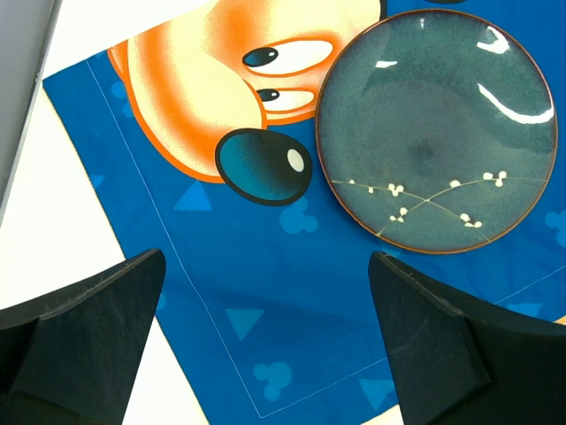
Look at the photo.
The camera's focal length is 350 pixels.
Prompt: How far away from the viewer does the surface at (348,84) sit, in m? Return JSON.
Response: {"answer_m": 0.303}

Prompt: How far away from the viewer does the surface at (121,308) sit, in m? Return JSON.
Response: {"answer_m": 0.110}

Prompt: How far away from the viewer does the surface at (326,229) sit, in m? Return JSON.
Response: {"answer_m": 0.315}

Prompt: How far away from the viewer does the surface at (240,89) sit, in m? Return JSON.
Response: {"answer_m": 0.316}

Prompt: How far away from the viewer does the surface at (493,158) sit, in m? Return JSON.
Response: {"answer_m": 0.312}

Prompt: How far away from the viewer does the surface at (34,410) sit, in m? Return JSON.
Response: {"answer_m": 0.074}

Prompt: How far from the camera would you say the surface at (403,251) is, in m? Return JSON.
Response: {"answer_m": 0.318}

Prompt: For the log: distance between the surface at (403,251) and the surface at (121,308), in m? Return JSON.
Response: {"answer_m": 0.266}

